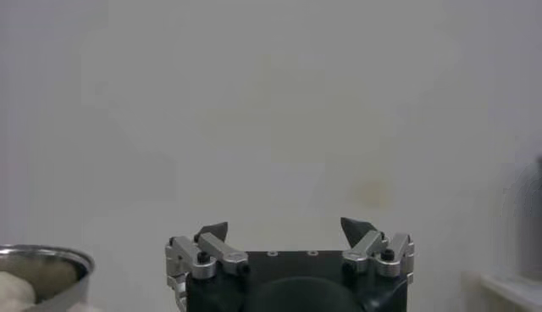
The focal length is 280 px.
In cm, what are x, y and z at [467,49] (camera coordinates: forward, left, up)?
(61.4, -43.1, 24.8)

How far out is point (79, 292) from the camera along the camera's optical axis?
0.293 meters

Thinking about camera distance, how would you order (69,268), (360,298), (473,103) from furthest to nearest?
1. (473,103)
2. (69,268)
3. (360,298)

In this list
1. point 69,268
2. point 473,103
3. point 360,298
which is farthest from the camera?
point 473,103

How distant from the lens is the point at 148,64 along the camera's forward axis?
2.075 feet

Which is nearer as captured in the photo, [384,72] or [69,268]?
[69,268]

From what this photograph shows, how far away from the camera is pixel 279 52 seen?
62.4 cm

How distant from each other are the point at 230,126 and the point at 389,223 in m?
0.403

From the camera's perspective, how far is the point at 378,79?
24.23 inches

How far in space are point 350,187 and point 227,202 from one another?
0.268m

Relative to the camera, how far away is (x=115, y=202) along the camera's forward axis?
0.616 metres

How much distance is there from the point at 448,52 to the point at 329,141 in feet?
1.086

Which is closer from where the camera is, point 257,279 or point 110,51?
point 257,279

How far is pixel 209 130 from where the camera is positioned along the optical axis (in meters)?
0.619

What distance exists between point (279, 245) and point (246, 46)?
1.462 feet

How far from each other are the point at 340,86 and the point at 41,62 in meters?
0.694

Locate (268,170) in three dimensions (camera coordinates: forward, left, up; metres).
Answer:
(0.610, 0.011, -0.021)

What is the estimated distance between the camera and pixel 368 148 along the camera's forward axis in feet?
1.992

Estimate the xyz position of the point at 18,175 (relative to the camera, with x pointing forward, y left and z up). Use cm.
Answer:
(62.4, 57.6, -3.3)

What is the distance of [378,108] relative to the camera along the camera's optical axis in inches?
24.08

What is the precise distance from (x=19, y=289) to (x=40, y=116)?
435mm

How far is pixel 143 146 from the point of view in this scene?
2.048 ft

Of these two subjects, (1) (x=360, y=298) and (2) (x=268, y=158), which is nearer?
(1) (x=360, y=298)
